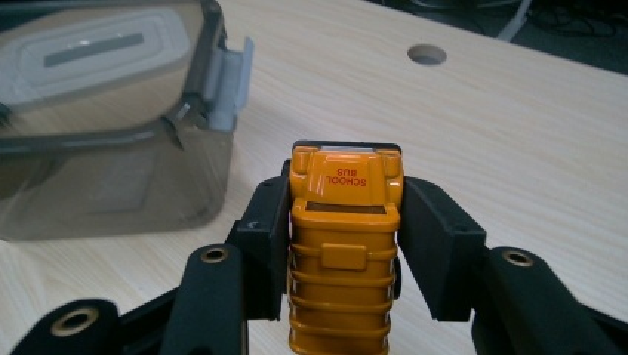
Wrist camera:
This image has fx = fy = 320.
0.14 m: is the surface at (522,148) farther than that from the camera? Yes.
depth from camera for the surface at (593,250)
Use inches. About 9.7 in.
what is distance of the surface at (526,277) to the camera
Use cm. About 6.1 cm.
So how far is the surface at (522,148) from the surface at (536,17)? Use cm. About 189.3 cm.
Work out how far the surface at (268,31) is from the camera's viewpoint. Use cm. About 45.5 cm.
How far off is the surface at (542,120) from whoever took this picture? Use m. About 0.332 m.
